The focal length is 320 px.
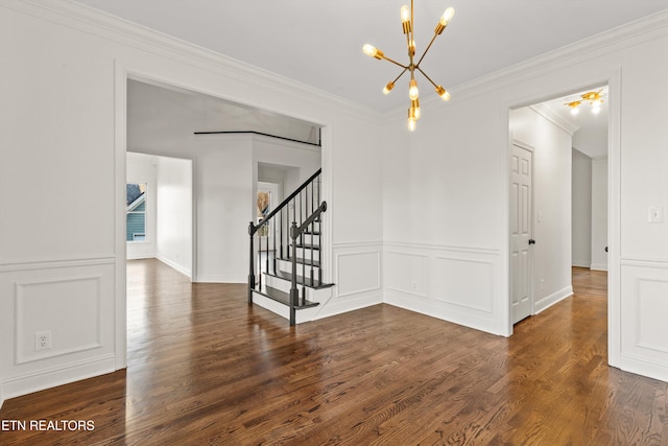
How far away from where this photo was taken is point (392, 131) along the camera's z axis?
4.59 m

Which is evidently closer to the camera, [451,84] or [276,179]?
[451,84]

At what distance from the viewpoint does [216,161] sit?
620 cm

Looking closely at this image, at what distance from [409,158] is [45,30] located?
3.78 meters

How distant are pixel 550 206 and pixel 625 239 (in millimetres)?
2085

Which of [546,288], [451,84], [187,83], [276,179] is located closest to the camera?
[187,83]

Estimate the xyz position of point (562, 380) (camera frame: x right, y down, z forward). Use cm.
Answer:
(173, 119, 243)

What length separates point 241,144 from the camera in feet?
20.4

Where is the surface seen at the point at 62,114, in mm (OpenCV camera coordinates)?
(-1984, -792, 2338)

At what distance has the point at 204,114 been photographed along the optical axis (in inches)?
243

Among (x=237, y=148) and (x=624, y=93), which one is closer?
(x=624, y=93)

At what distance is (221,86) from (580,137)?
6.62 meters

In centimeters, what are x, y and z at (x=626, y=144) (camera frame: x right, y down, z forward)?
(239, -64, 262)

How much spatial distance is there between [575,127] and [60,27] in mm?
6476

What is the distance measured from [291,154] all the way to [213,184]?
175 cm

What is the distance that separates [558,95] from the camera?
3039 mm

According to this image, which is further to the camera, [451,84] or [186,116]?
[186,116]

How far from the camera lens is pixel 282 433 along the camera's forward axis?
1.81m

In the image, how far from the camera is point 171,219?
802 centimetres

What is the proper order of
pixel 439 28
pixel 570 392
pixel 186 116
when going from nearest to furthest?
1. pixel 439 28
2. pixel 570 392
3. pixel 186 116

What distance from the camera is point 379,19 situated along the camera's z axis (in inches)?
99.0

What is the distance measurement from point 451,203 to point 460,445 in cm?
271

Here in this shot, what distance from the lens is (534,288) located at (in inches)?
163
